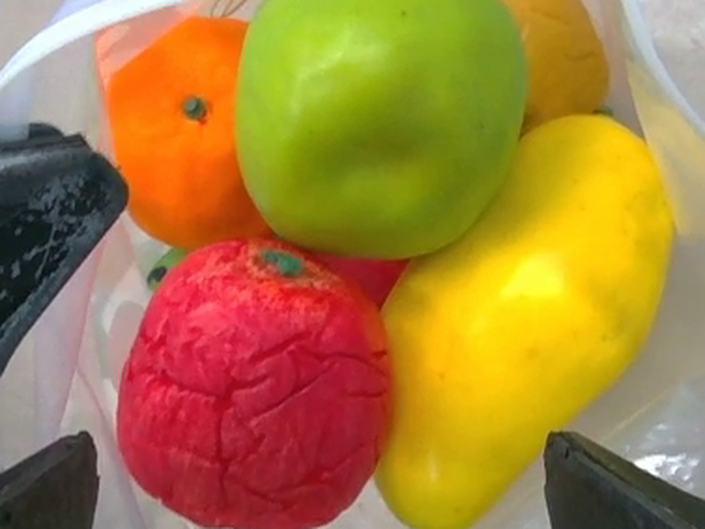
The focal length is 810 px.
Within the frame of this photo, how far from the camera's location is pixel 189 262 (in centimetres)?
18.9

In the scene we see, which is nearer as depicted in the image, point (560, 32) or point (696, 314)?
point (560, 32)

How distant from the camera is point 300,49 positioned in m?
0.168

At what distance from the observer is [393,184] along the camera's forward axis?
17.6cm

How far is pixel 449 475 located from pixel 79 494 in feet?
0.328

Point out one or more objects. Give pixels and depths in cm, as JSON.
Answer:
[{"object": "green fruit", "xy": [380, 79], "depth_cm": 16.4}]

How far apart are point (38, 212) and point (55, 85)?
0.056ft

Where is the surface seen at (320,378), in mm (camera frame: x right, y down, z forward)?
(-7, 25, 174)

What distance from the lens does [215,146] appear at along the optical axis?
0.759 feet

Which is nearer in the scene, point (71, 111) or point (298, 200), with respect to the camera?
point (71, 111)

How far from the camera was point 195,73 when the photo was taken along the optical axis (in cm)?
23.7

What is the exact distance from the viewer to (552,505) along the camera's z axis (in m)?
0.141

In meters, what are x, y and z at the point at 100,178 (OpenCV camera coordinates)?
(-0.036, -0.012, 0.115)

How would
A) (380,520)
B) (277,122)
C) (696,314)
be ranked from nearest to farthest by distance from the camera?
(277,122) < (696,314) < (380,520)

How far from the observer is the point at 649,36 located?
28.8 centimetres

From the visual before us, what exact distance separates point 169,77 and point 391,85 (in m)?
0.097

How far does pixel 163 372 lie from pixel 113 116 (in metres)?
0.099

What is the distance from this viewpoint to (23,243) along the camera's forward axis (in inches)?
4.31
